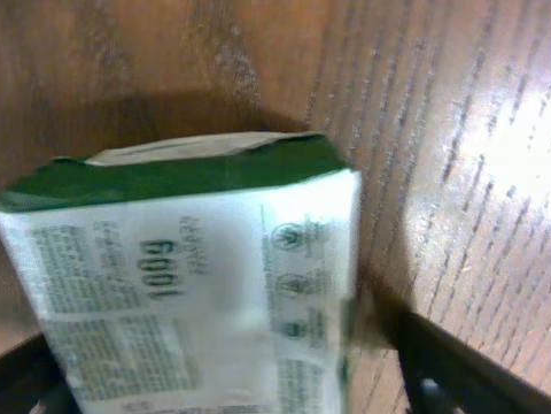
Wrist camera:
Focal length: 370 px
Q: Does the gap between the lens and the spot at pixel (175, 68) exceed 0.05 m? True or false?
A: true
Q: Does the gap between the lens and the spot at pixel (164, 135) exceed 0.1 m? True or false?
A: false
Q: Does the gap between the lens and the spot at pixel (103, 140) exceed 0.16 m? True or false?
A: false
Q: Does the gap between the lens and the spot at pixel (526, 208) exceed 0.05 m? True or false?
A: true
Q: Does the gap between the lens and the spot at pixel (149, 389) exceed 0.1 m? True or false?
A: false
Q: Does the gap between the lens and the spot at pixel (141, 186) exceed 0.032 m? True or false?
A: true
